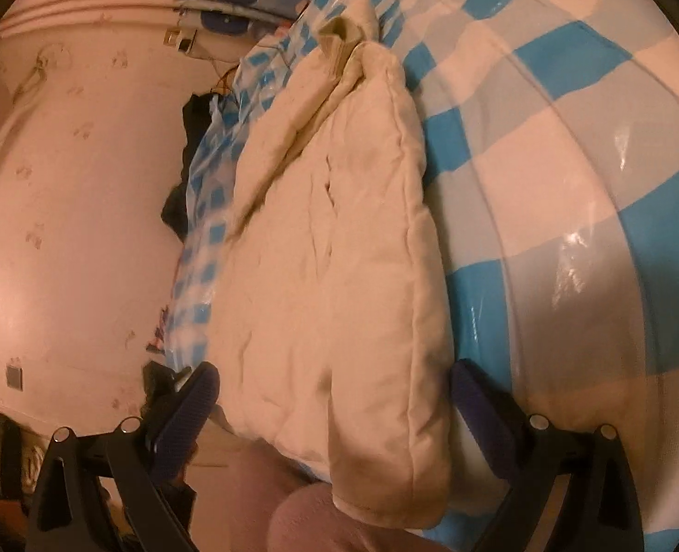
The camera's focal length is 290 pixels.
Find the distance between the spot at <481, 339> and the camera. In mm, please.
The spot at <481, 339> sits about 104 mm away.
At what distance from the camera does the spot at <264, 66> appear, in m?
About 0.656 m.
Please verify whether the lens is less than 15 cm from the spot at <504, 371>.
Yes
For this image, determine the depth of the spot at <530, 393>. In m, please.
0.079 m, roughly.
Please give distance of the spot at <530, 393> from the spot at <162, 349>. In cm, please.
Just about 99.1 cm.
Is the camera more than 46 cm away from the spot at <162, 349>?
Yes
